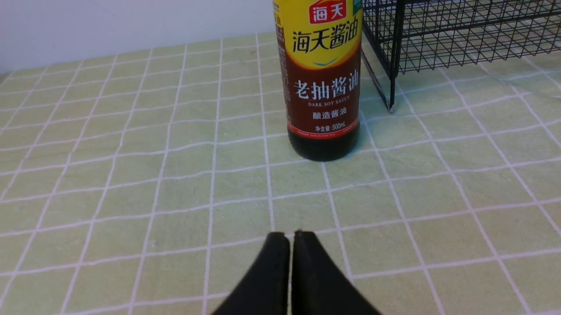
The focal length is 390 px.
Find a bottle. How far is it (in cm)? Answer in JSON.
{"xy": [318, 23], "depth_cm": 25.7}
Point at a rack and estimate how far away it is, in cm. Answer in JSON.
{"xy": [509, 35], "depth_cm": 45.9}
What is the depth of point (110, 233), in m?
0.309
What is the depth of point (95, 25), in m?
0.525
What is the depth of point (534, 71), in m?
0.402
